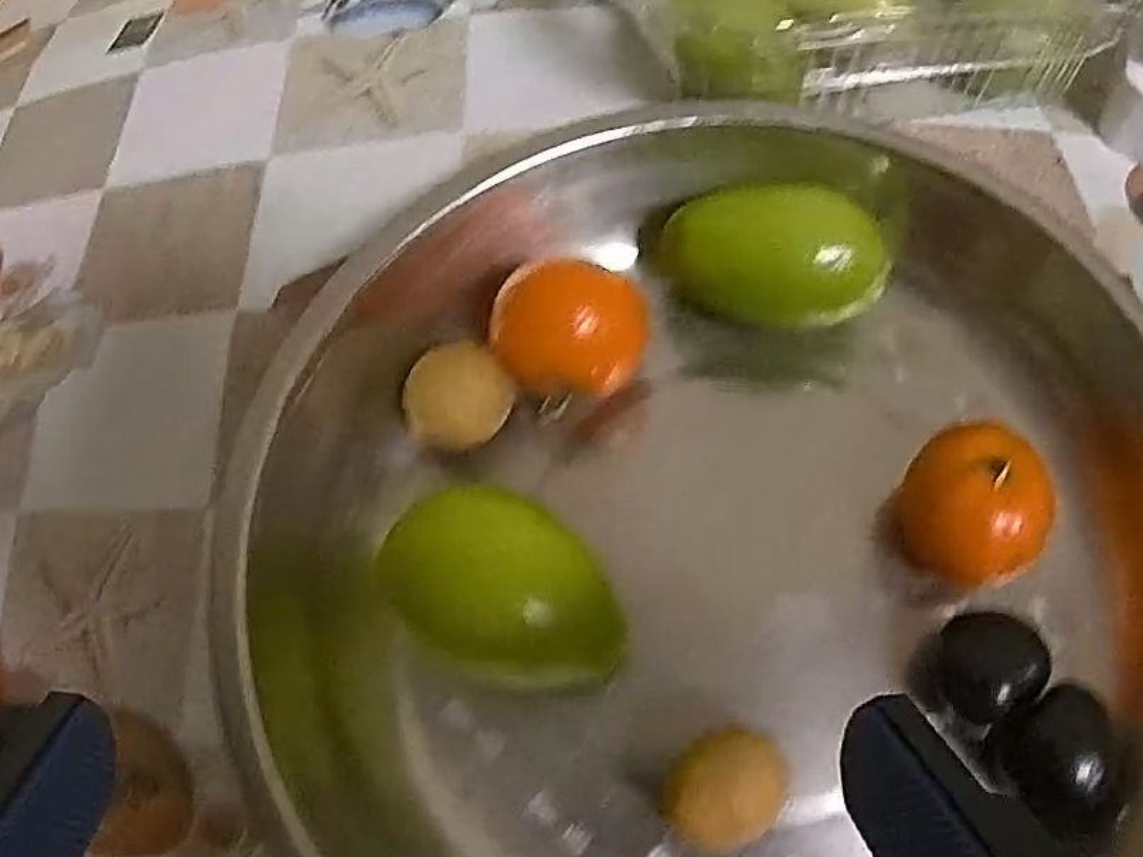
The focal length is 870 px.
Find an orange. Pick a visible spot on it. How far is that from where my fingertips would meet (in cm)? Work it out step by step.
Where the fingertips would meet: at (480, 693), depth ~ 12.9 cm
Orange: at (565, 320), depth ~ 19.7 cm
Ahead = object depth - fingertip depth = 19.7 - 12.9 = 6.8 cm
Right of the fingertips ~ 2.0 cm
Down from the fingertips ~ -6.7 cm
Distance = sqrt(ahead**2 + right**2 + down**2) = sqrt(6.8**2 + 2.0**2 + (-6.7)**2) = 9.8 cm
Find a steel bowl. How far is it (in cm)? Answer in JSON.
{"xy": [479, 844], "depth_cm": 17.9}
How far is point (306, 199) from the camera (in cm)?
26.5
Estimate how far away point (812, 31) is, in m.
0.22
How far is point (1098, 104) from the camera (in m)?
0.23
